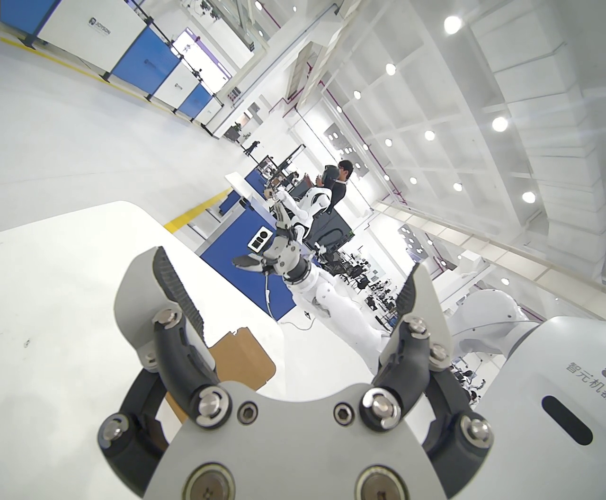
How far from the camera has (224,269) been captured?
4.028 ft

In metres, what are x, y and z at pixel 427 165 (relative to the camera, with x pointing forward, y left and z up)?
(5.314, -3.166, 2.174)

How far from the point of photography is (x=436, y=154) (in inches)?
189.07

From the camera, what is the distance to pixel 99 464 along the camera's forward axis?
0.700 feet

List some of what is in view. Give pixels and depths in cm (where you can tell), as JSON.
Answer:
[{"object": "bare table", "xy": [70, 284], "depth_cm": 32.3}, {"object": "carton", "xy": [241, 361]}]

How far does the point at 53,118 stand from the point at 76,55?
1825 millimetres

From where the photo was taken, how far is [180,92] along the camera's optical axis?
4.521m

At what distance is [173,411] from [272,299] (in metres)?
1.029

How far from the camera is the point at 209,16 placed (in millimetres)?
4405

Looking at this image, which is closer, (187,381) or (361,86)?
(187,381)

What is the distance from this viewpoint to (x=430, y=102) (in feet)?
13.079

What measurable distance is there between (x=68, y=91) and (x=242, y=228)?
108.35 inches

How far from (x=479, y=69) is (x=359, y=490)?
473.3 cm

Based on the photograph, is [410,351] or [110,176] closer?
[410,351]

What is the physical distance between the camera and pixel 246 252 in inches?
48.12

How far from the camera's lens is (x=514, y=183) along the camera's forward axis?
12.188 feet

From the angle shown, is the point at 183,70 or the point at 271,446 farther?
the point at 183,70

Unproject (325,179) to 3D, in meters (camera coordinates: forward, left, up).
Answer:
(2.507, -0.342, 0.848)
